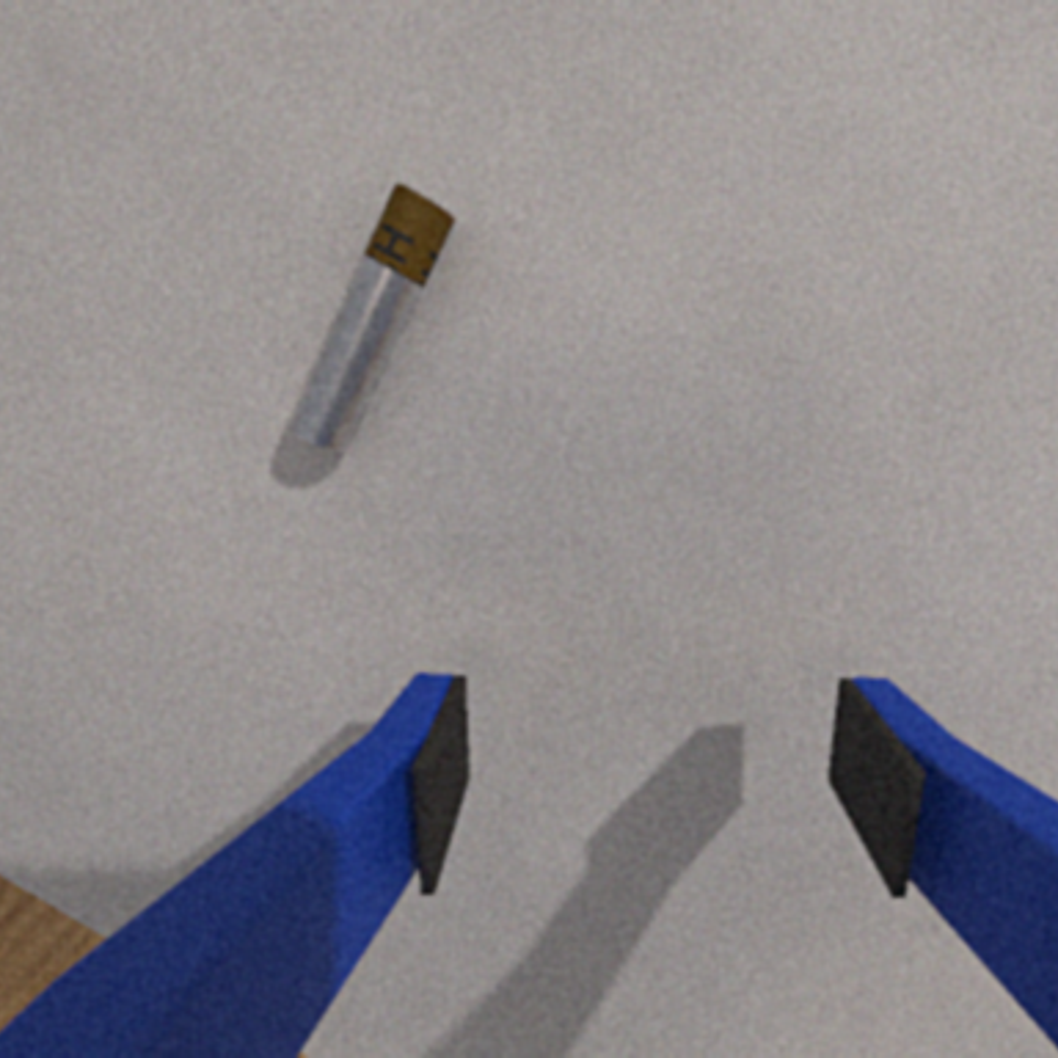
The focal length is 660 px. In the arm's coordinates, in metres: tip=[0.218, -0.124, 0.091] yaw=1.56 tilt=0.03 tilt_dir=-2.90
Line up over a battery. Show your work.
Battery: at (370, 318)
Where the gripper would land: (642, 672)
Offset right in the picture ≈ -0.047 m
Offset up in the picture ≈ 0.065 m
Picture right, in the arm's axes = (cos(yaw), sin(yaw)) = (cos(1.56), sin(1.56)) = (0.011, 1.000)
Picture up, in the arm's axes = (-sin(yaw), cos(yaw)) = (-1.000, 0.011)
Move = offset right × picture right + offset up × picture up = -0.047 × (0.011, 1.000) + 0.065 × (-1.000, 0.011) = (-0.066, -0.046) m
Target = tip + move = (0.218, -0.124) + (-0.066, -0.046) = (0.152, -0.170) m
Length of the move = √((-0.066)² + (-0.046)²) = 0.080 m
Lined up to begin with (within 0.02 m)? 0.080 ≥ 0.02, so no
